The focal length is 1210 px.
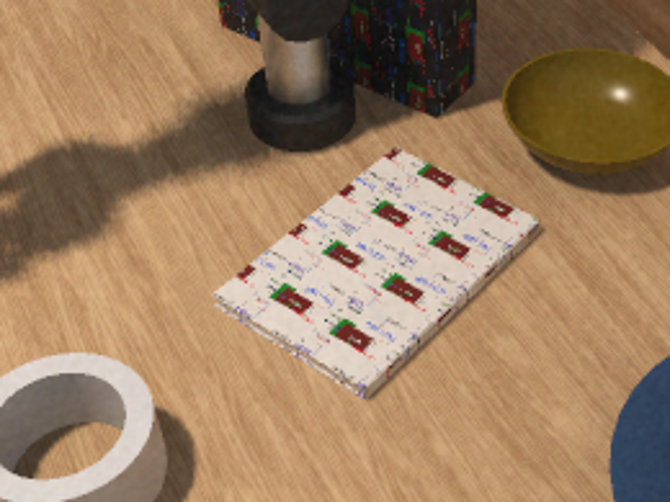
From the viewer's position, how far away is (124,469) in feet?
2.250

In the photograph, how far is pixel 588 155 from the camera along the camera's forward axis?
3.007 feet

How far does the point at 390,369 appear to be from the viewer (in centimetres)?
77.7

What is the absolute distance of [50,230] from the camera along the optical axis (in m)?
0.899

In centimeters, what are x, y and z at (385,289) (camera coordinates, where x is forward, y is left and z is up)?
(82.0, -3.4, -2.6)

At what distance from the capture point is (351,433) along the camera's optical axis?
75.0cm

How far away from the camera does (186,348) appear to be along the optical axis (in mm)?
810

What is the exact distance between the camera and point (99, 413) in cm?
76.3

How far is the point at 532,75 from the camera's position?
0.952 metres

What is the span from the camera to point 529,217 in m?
0.862

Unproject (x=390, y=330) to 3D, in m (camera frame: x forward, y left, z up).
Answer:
(0.794, -0.036, -0.052)
